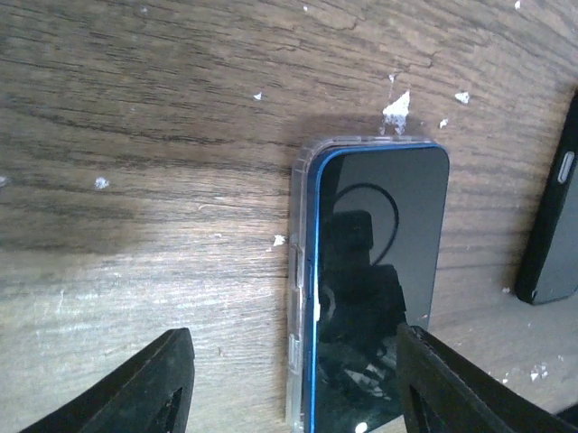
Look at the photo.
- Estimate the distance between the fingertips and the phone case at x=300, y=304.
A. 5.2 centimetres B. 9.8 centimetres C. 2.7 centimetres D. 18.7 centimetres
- A
